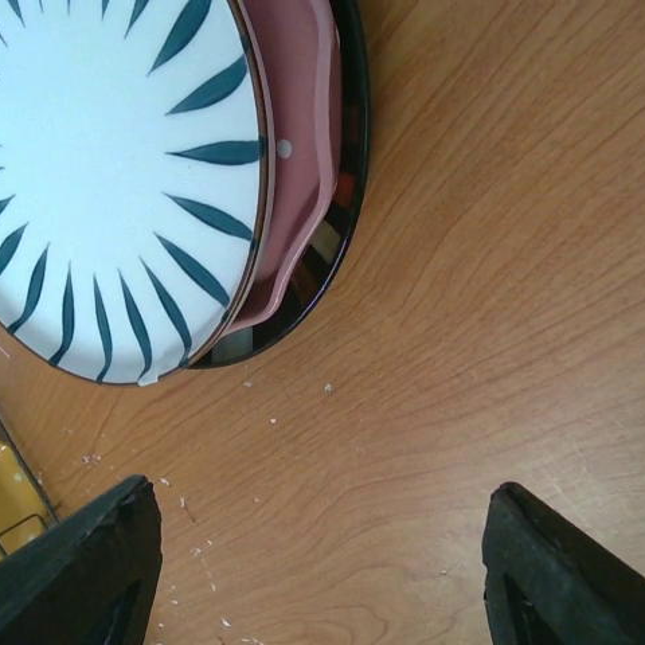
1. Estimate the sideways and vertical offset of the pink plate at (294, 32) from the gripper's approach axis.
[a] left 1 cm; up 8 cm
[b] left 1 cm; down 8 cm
[a] left 1 cm; up 8 cm
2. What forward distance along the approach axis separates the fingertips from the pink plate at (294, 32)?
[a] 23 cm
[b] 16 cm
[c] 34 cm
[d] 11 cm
[d] 11 cm
